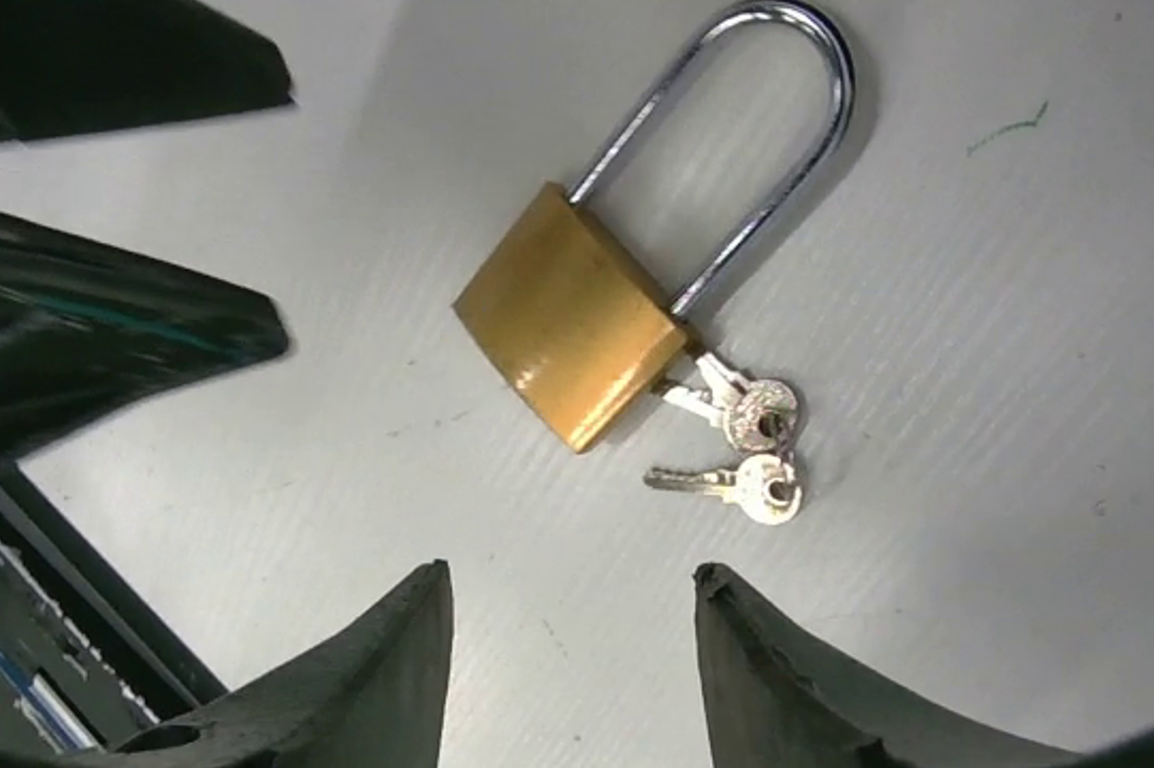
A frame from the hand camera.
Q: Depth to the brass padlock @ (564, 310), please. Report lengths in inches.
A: 8.5 inches.
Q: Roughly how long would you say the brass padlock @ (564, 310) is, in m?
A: 0.113 metres.
